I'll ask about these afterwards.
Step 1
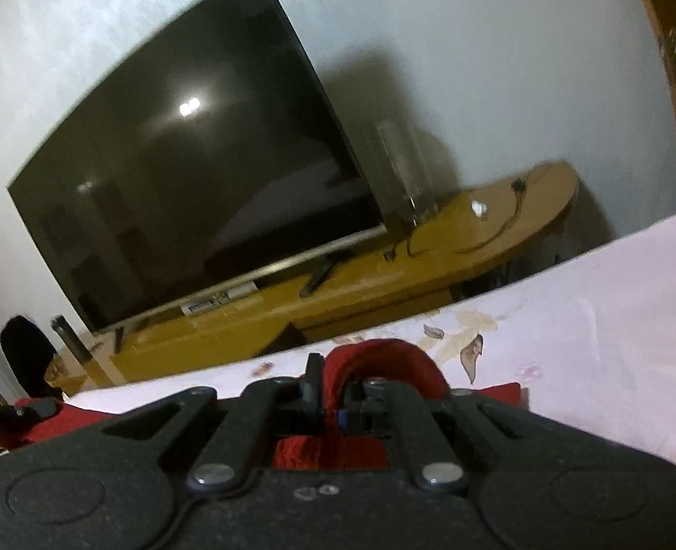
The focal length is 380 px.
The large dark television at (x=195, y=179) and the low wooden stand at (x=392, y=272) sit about 0.528 metres from each other.
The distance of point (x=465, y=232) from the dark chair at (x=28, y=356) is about 2.422 metres.
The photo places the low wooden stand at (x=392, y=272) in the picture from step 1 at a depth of 0.806 metres.
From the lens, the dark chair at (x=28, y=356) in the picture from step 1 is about 1.748 metres away.
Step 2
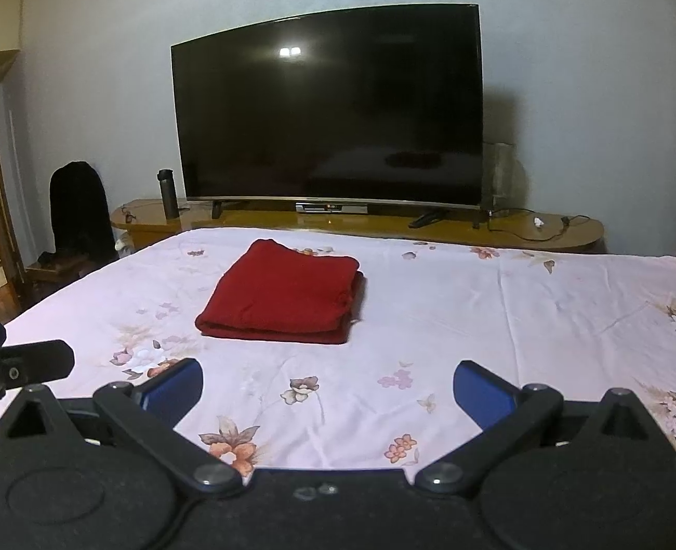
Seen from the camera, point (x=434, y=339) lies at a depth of 0.502 metres.
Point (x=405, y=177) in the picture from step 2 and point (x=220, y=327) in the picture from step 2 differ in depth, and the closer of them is point (x=220, y=327) in the picture from step 2.
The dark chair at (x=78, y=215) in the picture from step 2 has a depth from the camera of 1.986 metres.
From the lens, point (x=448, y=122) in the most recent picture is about 1.124 metres away.
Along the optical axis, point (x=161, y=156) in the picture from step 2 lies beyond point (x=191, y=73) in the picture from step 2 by 0.496 metres.
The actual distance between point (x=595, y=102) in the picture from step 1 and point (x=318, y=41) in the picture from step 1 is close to 0.807 metres.
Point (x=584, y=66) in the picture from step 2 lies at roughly 1.090 metres from the camera.
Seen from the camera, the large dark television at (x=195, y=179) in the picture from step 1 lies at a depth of 0.889 metres.
